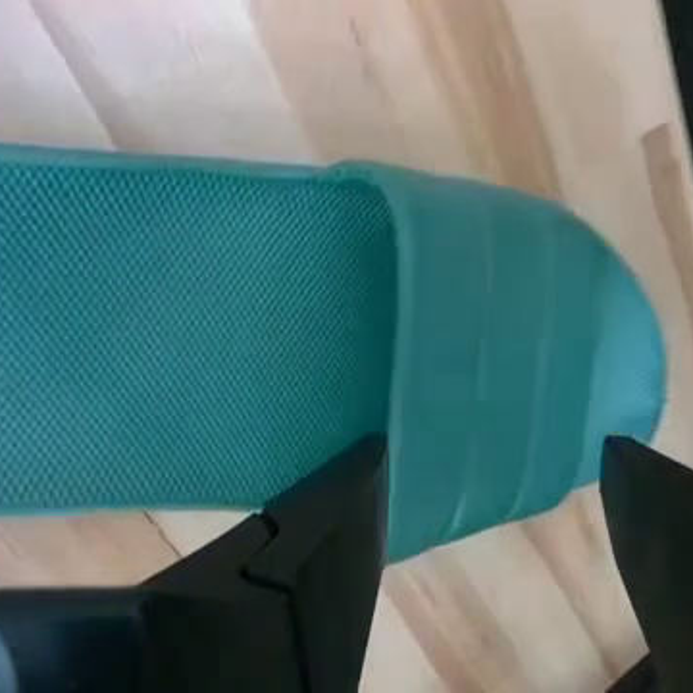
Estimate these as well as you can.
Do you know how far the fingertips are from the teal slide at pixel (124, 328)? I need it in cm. 8.8 centimetres.
